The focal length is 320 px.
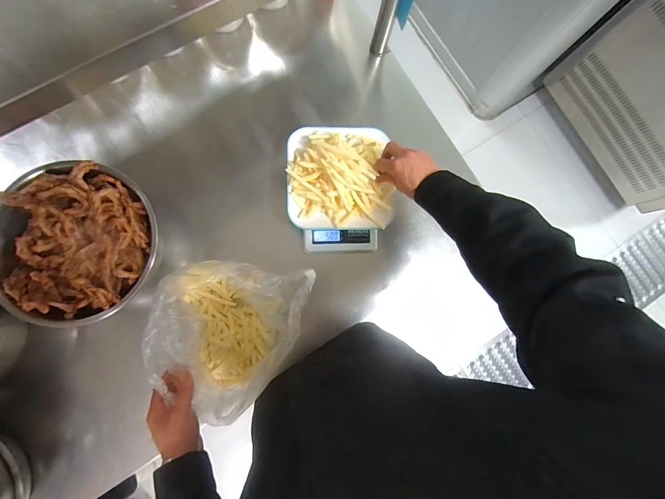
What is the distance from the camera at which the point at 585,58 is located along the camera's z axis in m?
1.299

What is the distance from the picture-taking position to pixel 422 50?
1.479 metres

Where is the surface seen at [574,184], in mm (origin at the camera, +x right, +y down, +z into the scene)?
(1203, -323, 1565)

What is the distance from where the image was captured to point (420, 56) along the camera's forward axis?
4.922ft

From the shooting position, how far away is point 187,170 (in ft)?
2.151

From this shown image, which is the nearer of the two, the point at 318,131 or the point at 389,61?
the point at 318,131

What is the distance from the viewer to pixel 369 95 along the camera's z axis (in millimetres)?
857

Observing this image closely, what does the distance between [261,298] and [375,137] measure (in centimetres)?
38.6

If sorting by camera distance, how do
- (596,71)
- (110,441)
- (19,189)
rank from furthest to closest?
1. (596,71)
2. (110,441)
3. (19,189)

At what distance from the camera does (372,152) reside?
61.7 cm

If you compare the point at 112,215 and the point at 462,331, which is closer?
the point at 112,215

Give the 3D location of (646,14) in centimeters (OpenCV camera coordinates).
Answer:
(108.5, -81.1, 108.7)

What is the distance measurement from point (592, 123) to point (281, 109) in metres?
1.493

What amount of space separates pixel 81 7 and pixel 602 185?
1.910 m

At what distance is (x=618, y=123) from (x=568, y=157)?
23.7cm

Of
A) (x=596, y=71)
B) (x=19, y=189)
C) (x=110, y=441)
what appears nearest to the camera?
(x=19, y=189)

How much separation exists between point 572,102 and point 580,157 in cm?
25.8

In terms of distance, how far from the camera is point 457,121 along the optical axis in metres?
1.603

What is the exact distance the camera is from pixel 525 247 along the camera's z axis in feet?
1.216

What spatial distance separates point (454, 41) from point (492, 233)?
4.360 ft

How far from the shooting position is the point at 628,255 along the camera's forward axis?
148.5 centimetres

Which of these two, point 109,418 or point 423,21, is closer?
point 109,418

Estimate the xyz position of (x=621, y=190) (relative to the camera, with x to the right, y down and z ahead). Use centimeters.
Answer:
(130.8, -26.8, 142.8)
